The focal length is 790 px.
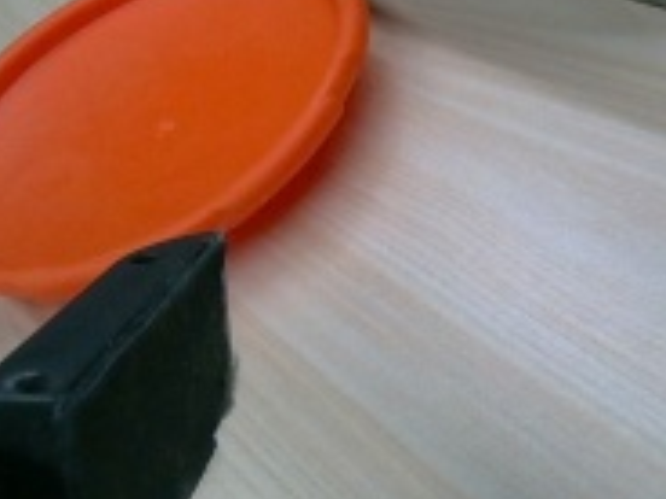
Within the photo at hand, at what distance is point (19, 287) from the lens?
0.22 metres

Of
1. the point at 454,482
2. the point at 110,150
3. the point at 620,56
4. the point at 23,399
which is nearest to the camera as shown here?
the point at 23,399

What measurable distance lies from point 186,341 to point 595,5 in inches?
7.44

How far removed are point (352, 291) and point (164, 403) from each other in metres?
0.12

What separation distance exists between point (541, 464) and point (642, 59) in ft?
0.39

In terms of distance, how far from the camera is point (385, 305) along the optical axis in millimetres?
190

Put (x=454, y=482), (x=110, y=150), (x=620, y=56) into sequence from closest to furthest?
(x=454, y=482) < (x=620, y=56) < (x=110, y=150)

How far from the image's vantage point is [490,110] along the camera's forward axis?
0.22 metres

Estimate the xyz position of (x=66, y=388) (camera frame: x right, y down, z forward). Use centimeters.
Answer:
(-2.1, 1.1, 6.7)

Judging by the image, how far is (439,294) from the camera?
0.610ft

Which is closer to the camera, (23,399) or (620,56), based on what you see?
(23,399)

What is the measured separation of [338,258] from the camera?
205 millimetres

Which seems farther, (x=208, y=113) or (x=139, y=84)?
(x=139, y=84)

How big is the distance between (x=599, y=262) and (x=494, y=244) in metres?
0.03

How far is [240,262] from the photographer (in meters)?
0.22

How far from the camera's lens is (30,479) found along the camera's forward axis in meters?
0.07

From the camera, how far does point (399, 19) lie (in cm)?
25.9

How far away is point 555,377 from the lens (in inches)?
6.35

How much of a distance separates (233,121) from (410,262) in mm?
85

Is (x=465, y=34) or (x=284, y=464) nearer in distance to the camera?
(x=284, y=464)

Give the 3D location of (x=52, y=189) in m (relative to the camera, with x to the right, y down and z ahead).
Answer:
(-0.085, -0.019, 0.258)

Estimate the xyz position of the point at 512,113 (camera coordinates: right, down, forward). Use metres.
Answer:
(0.050, -0.038, 0.213)

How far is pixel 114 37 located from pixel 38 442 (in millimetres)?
253
